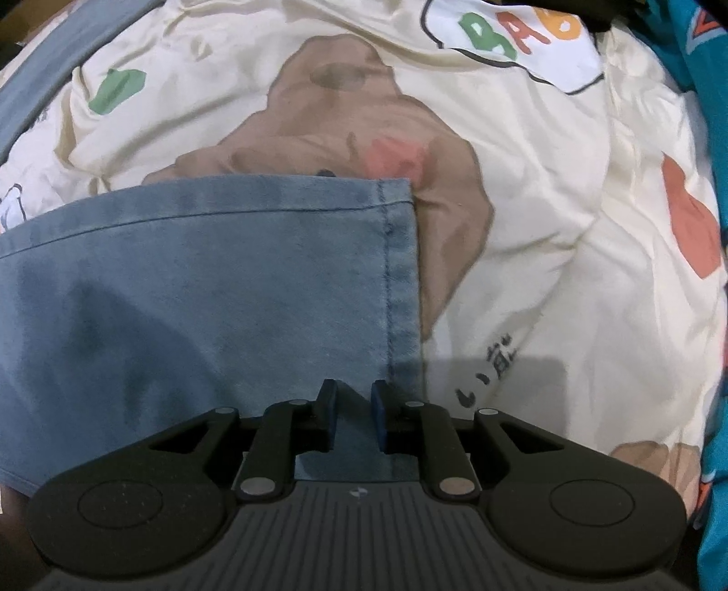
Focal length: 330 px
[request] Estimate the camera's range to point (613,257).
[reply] About 154mm from the camera.
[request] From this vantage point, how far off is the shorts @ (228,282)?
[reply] Estimated at 161mm.
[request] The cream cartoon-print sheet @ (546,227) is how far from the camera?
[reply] About 156mm from the camera.
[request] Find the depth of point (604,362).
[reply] About 150mm from the camera.
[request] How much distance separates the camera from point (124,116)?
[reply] 178mm or so.
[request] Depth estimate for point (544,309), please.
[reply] 161mm.
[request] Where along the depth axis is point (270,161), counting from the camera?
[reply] It's about 169mm away.
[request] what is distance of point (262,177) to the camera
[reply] Estimated at 163mm.
